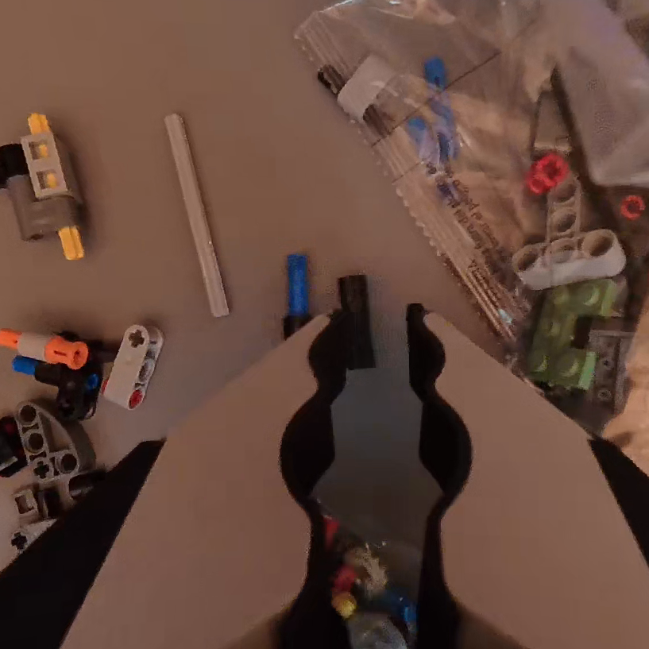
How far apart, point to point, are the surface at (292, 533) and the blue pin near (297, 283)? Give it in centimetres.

Approximately 9.8 cm.

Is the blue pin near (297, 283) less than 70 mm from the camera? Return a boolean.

false

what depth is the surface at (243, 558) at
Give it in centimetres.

About 7.5 cm from the camera.

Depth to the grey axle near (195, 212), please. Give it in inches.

Depth: 7.0 in.

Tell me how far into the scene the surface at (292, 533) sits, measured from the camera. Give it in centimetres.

Looks like 7.7 cm.

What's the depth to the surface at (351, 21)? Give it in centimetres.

It's roughly 16.8 cm from the lens.

